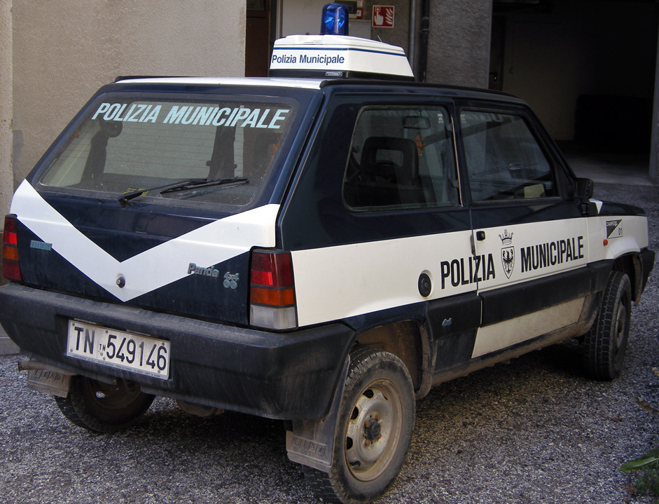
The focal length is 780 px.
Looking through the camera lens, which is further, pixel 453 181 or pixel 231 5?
pixel 231 5

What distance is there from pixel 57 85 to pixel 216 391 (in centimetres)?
475

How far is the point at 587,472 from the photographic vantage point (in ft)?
12.0

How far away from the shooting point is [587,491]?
345 centimetres

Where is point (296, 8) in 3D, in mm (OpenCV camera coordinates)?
(-417, -3073, 9897)

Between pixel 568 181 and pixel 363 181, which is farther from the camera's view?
pixel 568 181

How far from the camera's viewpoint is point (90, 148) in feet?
11.4

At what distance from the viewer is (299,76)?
11.8 feet

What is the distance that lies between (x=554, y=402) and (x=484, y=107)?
180cm

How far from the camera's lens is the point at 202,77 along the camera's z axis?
3.44 m

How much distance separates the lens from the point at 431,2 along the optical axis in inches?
388

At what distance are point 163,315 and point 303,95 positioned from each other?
102 centimetres

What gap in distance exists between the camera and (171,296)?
9.79 feet

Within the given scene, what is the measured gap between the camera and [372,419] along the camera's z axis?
3.27 metres

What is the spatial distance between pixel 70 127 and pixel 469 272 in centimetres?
196

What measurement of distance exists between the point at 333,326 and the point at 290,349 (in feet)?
0.81

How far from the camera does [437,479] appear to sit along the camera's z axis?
3529 mm

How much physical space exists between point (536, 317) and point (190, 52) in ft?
14.6

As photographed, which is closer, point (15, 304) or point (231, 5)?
point (15, 304)

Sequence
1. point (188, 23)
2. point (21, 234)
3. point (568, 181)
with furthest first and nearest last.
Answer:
point (188, 23)
point (568, 181)
point (21, 234)

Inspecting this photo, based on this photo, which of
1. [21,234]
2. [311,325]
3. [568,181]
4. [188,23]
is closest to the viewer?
[311,325]

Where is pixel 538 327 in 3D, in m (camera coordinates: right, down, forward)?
(1.14, 0.41, 4.26)

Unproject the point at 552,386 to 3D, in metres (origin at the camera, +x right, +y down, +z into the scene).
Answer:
(1.39, 0.84, 4.87)
